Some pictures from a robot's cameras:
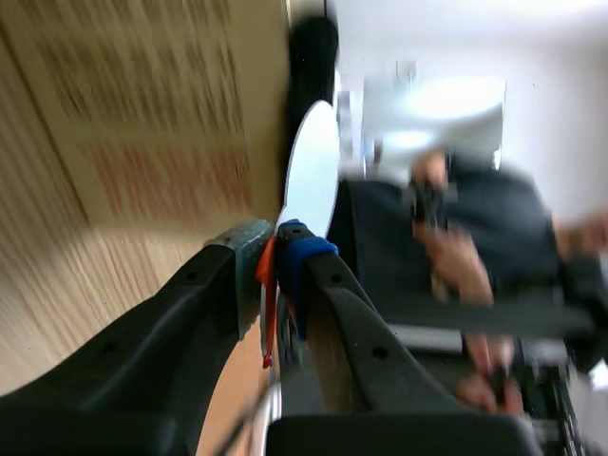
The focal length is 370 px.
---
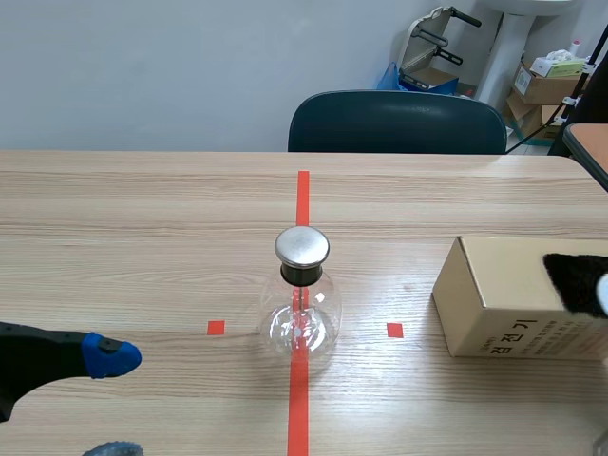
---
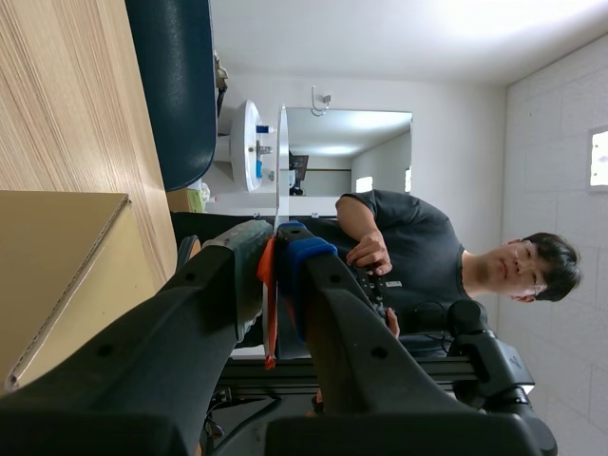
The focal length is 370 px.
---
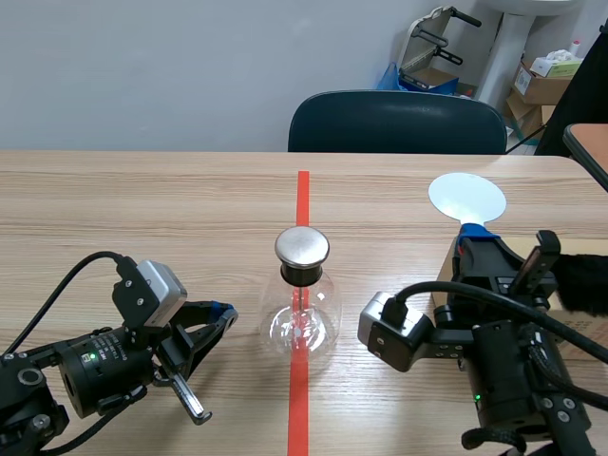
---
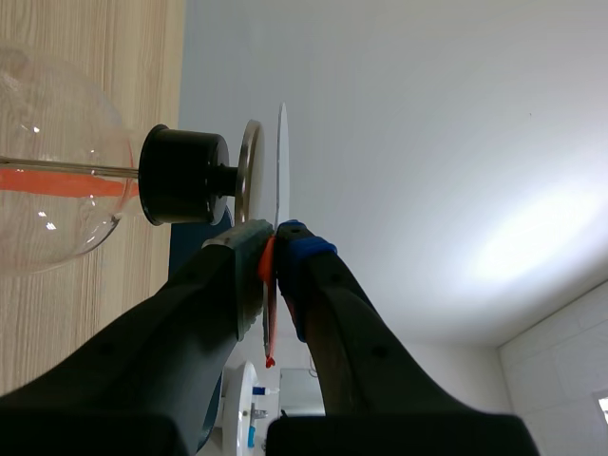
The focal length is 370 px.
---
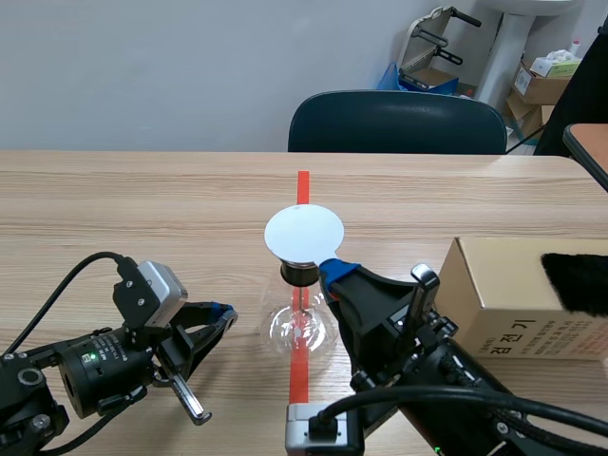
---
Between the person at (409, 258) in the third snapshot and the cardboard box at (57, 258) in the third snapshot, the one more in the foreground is the cardboard box.
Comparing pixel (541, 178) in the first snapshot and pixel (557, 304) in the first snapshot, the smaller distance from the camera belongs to pixel (557, 304) in the first snapshot.
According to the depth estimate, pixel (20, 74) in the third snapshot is 24.4 cm from the camera.
